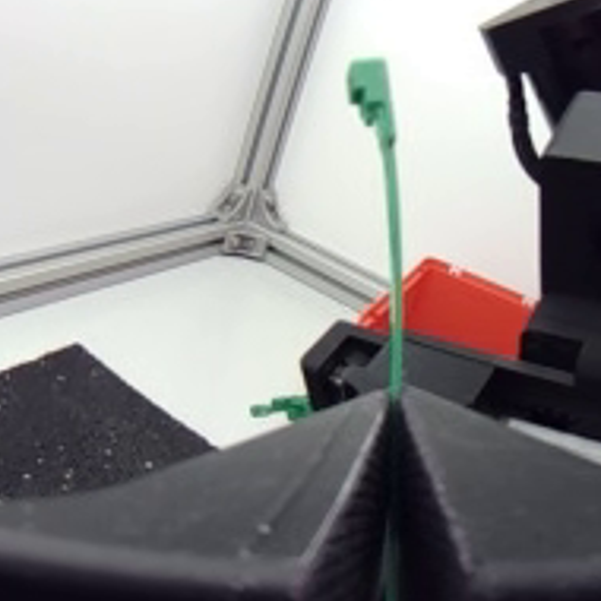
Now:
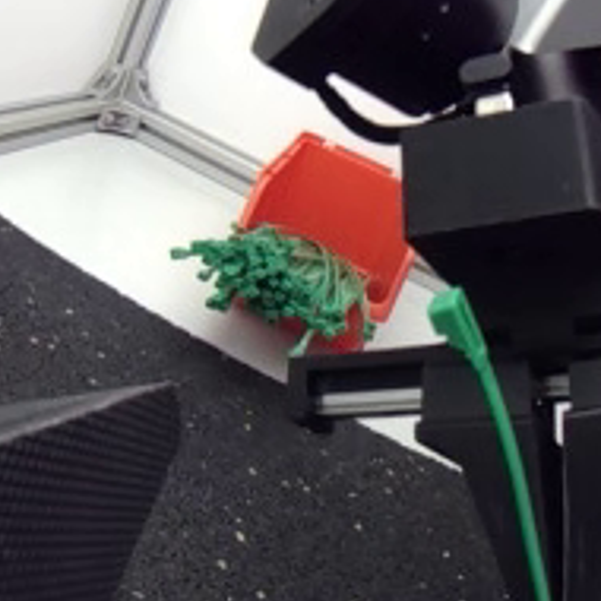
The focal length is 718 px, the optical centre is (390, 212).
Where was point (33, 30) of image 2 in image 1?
[141, 157]
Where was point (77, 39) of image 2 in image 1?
[195, 160]
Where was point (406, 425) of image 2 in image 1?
hidden
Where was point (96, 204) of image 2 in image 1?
[206, 337]
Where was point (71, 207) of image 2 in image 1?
[177, 342]
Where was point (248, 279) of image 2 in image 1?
hidden
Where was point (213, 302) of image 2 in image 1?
hidden
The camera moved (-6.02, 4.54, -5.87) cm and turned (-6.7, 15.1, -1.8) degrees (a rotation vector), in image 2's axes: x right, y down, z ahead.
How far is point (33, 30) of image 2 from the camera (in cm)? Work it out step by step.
Same point in image 1: (141, 157)
Lens distortion: too large to triangulate
Depth by eye ≈ 69.4 cm
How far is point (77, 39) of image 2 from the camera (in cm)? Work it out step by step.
Same point in image 1: (195, 160)
Lens distortion: too large to triangulate
Depth by eye ≈ 78.4 cm
